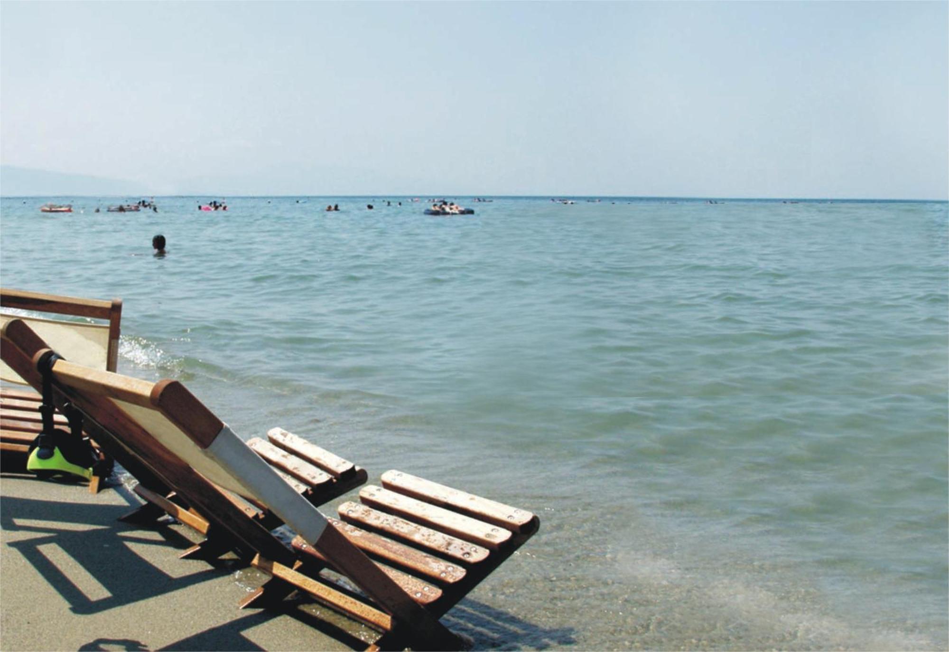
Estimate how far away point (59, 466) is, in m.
3.193
